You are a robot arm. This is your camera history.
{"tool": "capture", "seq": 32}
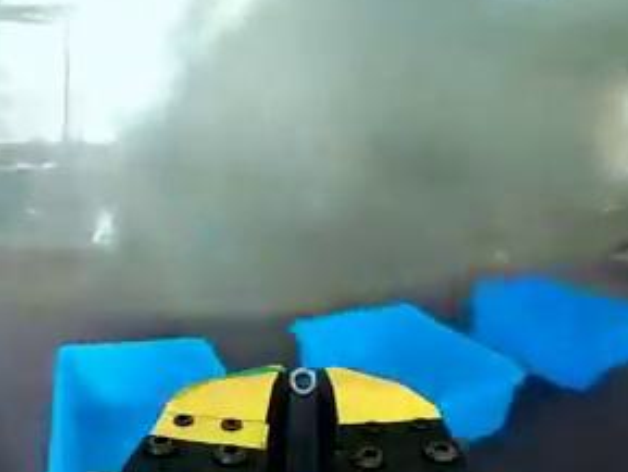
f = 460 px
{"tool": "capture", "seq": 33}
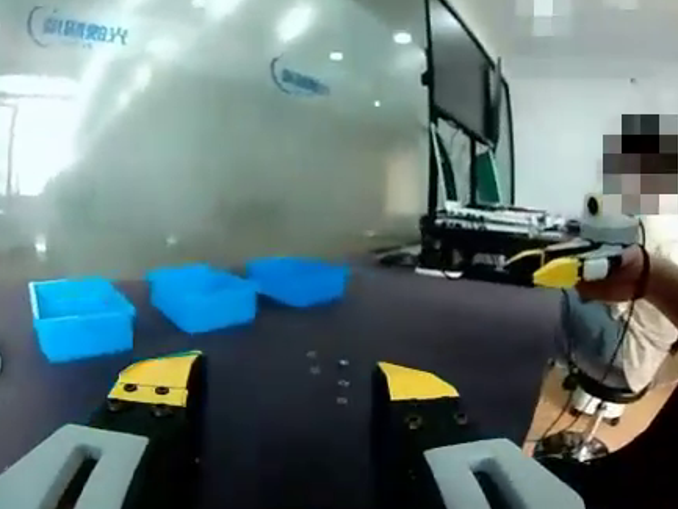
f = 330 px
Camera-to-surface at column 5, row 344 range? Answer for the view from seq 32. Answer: 39.6 cm
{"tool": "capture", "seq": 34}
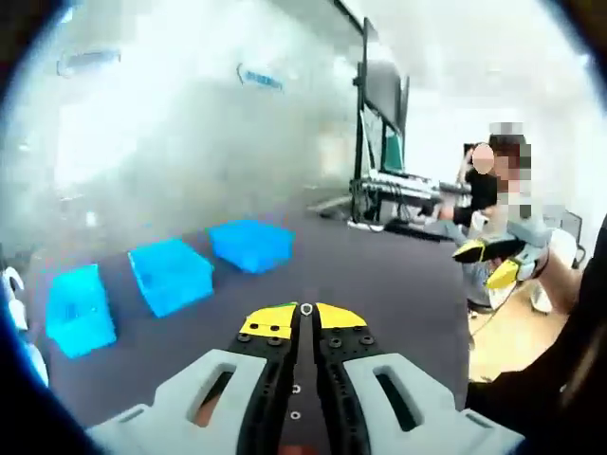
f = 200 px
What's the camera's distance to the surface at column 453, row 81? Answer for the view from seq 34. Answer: 219.0 cm
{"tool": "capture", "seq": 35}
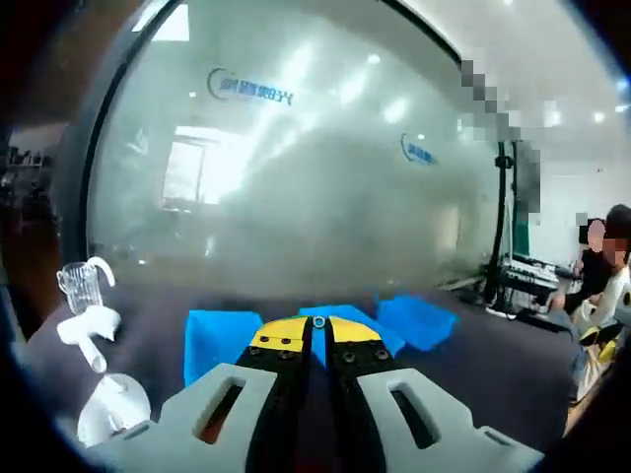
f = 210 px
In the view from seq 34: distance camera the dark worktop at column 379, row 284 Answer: 33.6 cm
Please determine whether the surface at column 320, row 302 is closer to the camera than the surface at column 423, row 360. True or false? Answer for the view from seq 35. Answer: false
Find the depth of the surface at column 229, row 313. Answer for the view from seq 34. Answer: 25.1 cm
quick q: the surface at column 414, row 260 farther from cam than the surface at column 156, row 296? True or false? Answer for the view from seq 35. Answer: true
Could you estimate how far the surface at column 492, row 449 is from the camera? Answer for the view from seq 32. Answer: 29.1 cm
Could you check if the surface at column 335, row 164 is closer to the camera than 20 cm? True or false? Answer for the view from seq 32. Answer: false
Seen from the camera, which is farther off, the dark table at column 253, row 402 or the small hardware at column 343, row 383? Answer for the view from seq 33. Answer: the small hardware
